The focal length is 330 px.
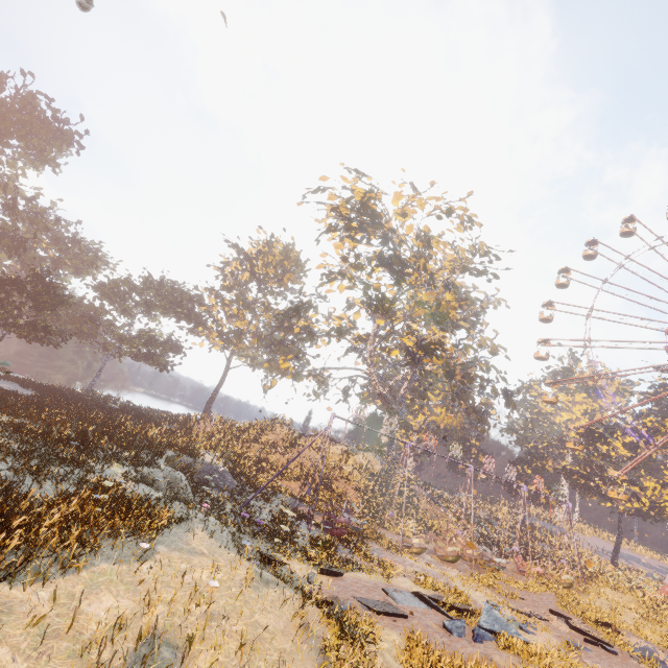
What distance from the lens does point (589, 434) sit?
4612cm

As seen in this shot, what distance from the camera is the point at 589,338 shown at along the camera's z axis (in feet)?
133

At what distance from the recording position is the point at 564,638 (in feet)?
46.8

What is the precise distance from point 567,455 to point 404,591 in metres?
85.3

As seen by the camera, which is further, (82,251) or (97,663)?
(82,251)

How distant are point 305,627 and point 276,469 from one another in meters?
23.9

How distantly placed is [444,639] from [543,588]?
1686 centimetres

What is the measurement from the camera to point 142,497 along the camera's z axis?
975 centimetres

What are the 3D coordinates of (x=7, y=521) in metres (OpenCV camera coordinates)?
(-6.03, 3.46, 6.18)

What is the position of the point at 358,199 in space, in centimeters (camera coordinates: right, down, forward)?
(176, -962, 2397)

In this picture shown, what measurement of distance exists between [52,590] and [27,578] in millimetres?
437

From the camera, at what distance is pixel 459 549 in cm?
2064

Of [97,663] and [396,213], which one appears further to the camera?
[396,213]

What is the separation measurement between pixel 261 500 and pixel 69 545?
50.1ft

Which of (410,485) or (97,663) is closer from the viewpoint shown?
(97,663)

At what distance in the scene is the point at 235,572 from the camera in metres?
7.40

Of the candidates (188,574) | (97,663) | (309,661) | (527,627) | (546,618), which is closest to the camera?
(97,663)

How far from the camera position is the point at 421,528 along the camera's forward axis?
88.1 ft

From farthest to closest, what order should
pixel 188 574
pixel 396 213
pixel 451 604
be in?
pixel 396 213
pixel 451 604
pixel 188 574

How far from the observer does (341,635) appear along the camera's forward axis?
7.47m

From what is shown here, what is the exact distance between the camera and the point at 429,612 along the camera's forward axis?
12.2 meters

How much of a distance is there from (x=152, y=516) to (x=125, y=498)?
1.96m

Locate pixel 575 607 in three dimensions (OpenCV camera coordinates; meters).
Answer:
(14.20, 16.10, 19.62)
